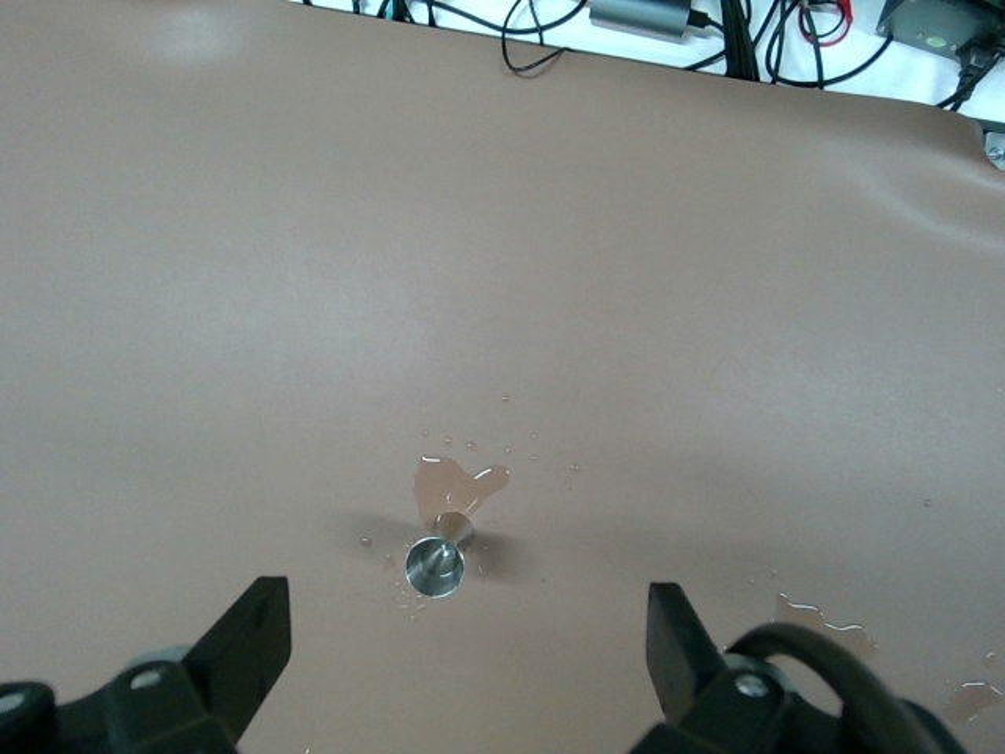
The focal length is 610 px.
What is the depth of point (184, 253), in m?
0.605
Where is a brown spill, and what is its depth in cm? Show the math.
Pixel: (853, 636)
Edges: (776, 604), (876, 649)
Size in the image = sqrt((876 - 776)^2 + (649 - 604)^2) = 110 px
Physical size: about 10.7 cm
Distance = focal length * physical size / size in the image = 610 * 10.7 / 110 = 59.3 cm
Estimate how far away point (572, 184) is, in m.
0.597
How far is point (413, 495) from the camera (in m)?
0.599
